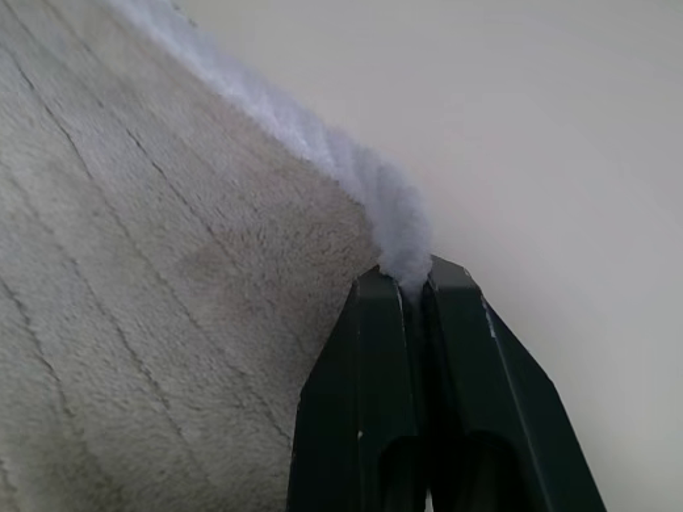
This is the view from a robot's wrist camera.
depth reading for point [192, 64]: 118 mm
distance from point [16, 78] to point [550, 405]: 119 mm
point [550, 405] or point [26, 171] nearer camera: Point [550, 405]
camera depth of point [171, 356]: 86 mm
